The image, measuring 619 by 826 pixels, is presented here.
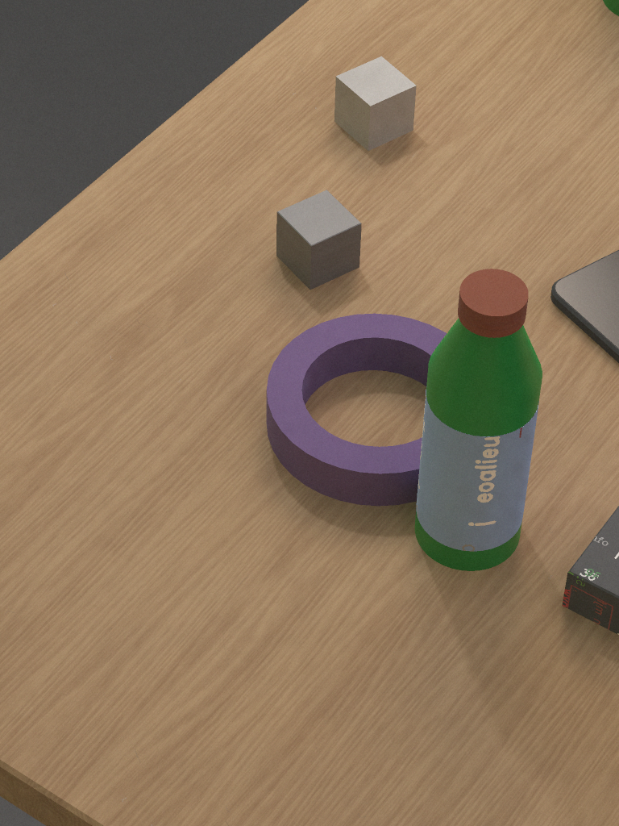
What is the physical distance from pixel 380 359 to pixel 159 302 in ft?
0.417

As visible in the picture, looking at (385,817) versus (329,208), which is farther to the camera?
(329,208)

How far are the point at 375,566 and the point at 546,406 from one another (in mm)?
140

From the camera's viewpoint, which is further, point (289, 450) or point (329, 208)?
point (329, 208)

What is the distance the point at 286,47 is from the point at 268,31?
116.3cm

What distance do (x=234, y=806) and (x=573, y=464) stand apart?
26.3cm

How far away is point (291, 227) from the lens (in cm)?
116.2

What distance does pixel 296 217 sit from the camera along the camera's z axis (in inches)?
45.87

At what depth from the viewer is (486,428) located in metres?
0.969

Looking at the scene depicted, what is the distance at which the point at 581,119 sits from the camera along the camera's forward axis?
1279 mm

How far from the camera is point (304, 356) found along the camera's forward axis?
43.54 inches

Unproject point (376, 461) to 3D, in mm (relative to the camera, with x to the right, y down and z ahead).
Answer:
(33, 24, 1057)

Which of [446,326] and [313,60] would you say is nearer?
[446,326]

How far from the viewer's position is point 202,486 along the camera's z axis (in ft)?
3.530

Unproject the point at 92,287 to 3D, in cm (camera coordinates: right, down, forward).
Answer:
(-11.7, -6.8, 117.2)

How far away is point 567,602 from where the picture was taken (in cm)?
102.4

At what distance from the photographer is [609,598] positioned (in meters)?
1.004
